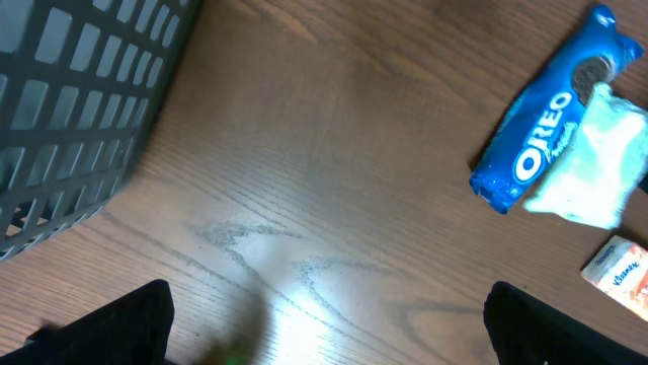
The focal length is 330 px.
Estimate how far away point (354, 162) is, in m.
0.330
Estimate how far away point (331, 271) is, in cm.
34.6
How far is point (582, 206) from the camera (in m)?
0.320
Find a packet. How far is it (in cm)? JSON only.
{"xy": [543, 117], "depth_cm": 29.2}
